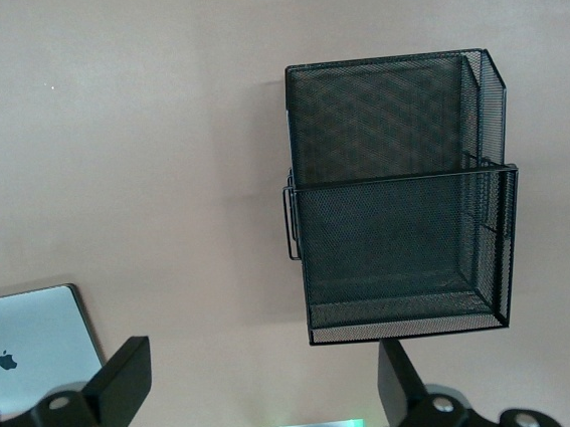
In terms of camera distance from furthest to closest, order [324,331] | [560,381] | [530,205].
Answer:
[560,381]
[530,205]
[324,331]

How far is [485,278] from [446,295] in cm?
6.0

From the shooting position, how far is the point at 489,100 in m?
0.45

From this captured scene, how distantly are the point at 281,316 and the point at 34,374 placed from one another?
435 mm

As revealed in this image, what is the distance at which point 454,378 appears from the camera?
0.67 metres

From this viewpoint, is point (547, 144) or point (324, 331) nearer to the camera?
point (324, 331)

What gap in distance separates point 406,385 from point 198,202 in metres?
0.51

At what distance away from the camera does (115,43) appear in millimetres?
529

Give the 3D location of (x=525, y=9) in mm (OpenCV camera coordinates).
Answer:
(323, -274, 506)

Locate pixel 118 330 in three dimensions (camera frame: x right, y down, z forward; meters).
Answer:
(-0.278, 0.194, 0.653)

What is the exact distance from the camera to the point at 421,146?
556mm

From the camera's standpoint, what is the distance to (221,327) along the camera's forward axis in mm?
649

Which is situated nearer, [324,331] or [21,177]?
[324,331]

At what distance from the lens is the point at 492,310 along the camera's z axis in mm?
490

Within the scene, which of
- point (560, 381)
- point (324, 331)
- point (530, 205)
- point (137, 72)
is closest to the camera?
point (324, 331)

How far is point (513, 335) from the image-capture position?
0.64m

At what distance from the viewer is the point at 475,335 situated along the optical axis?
0.65 m

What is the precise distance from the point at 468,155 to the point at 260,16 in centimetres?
34.3

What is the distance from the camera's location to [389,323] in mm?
491

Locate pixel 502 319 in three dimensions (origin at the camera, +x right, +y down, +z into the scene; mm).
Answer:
(266, 131, 469)

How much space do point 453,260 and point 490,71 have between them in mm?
286

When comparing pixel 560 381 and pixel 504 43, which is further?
pixel 560 381

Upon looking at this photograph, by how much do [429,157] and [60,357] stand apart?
67.8 centimetres
